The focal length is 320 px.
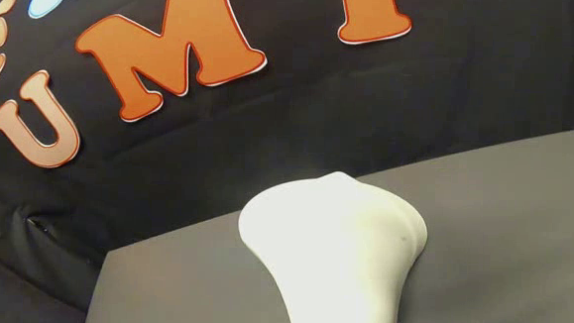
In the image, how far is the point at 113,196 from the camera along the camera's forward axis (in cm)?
98.1

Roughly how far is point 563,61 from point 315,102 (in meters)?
0.811

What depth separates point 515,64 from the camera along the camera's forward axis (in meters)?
0.735

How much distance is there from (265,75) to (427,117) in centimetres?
47.0

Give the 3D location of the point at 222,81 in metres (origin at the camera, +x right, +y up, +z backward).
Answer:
(-0.172, 0.242, -0.798)

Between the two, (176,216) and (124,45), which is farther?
(176,216)

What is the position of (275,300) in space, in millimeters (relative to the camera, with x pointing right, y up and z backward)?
(-11, -105, -194)

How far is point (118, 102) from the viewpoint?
2.572 ft

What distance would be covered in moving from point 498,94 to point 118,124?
1105 millimetres

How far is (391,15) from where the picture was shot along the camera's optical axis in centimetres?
70.3

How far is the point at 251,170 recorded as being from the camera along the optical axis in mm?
955

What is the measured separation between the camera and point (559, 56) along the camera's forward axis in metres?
0.680

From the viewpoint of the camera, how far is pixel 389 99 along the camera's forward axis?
836 mm

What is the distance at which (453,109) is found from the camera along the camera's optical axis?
2.749 feet

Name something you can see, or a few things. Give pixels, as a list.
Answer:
- white garment steamer (340, 303)

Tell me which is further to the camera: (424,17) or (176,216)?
(176,216)

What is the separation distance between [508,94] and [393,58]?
0.390 metres
